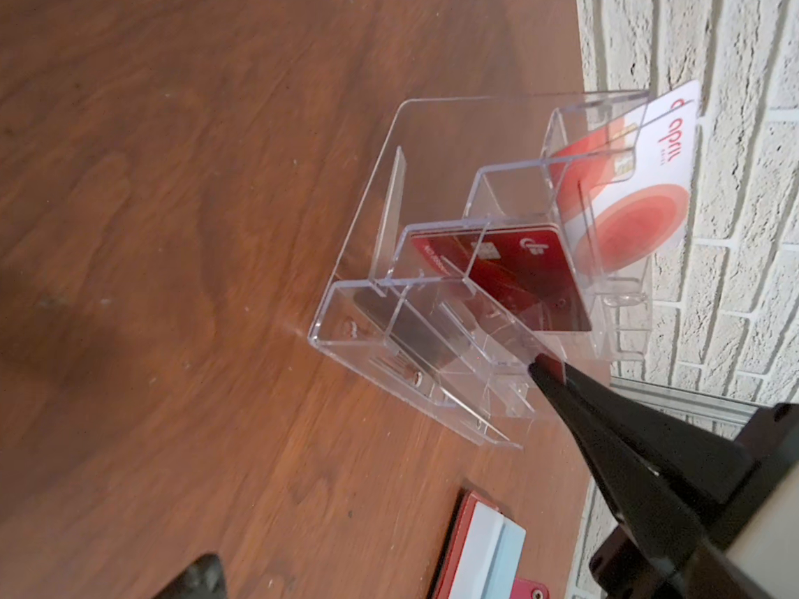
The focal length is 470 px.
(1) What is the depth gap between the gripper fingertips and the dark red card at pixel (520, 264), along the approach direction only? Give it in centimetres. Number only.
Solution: 9.8
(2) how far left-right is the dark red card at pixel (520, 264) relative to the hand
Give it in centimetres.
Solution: right: 2.4
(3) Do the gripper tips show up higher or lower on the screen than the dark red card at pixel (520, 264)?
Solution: lower
